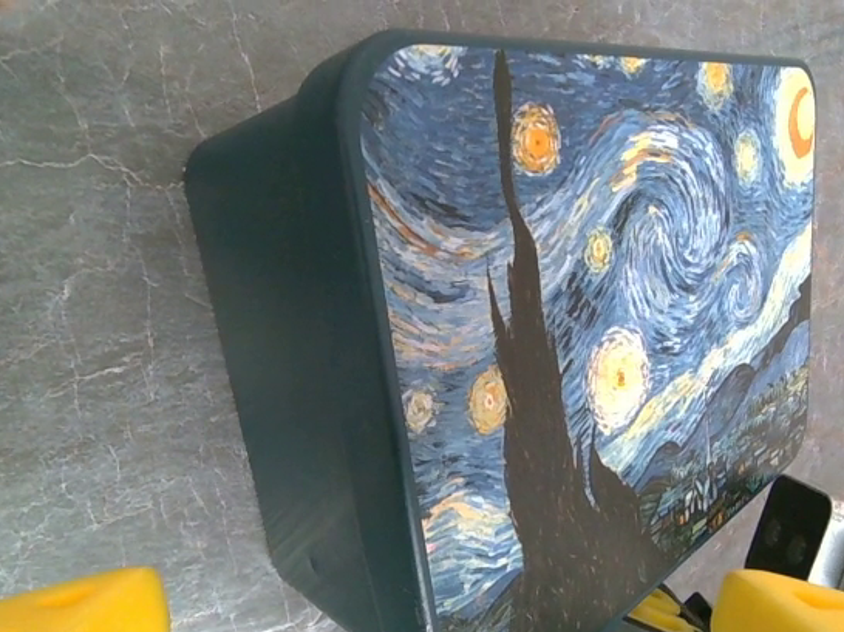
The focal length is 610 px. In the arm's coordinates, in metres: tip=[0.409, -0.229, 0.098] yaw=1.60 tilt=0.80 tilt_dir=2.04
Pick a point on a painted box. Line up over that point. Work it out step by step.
Painted box: pixel (509, 266)
Going straight down, the gripper lands at: (390, 570)
Offset right in the picture ≈ 0.024 m
Offset up in the picture ≈ 0.051 m
Picture right, in the arm's axes = (cos(yaw), sin(yaw)) = (cos(1.60), sin(1.60)) = (-0.029, 1.000)
Picture up, in the arm's axes = (-sin(yaw), cos(yaw)) = (-1.000, -0.029)
Move = offset right × picture right + offset up × picture up = 0.024 × (-0.029, 1.000) + 0.051 × (-1.000, -0.029) = (-0.052, 0.023) m
Target = tip + move = (0.409, -0.229) + (-0.052, 0.023) = (0.357, -0.206) m
Length of the move = √((-0.052)² + 0.023²) = 0.057 m
Lined up already (within 0.02 m)? 0.057 ≥ 0.02, so no
